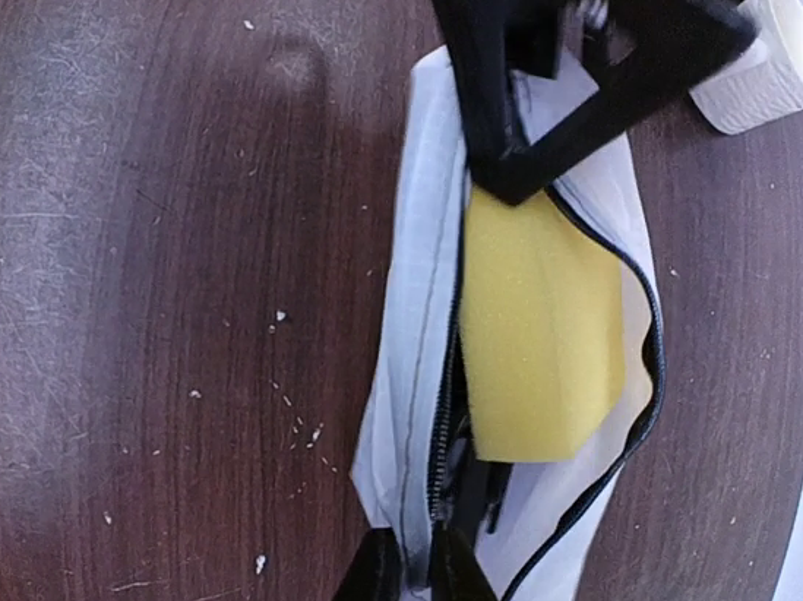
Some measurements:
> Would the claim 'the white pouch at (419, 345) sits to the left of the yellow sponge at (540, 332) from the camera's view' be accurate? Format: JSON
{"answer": "yes"}
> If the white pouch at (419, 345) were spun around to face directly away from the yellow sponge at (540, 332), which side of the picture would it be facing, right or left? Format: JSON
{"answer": "left"}
